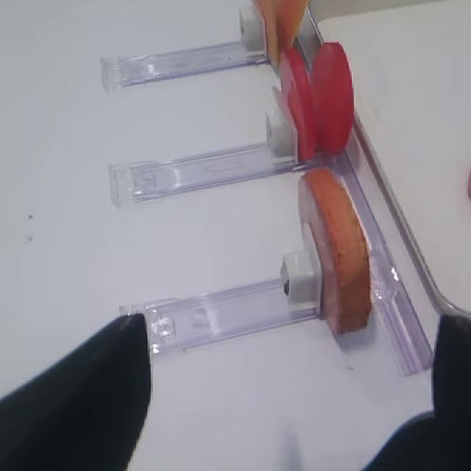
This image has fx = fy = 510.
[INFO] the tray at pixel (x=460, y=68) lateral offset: right by 0.16 m
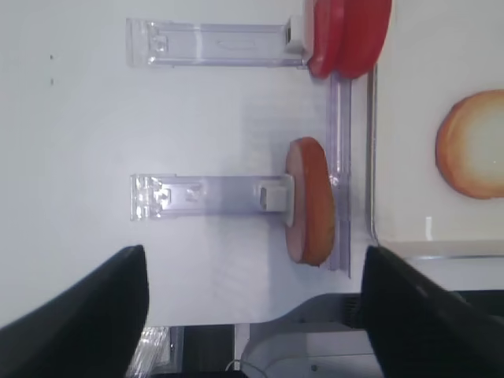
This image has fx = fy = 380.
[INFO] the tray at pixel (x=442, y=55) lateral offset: right by 0.17 m
